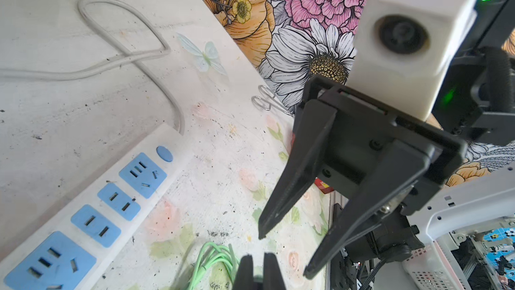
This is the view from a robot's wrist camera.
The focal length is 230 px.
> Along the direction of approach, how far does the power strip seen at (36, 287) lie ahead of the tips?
1.1 in.
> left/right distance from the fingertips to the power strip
Left 5.6 in.
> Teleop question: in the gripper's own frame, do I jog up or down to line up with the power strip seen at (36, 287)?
Down.
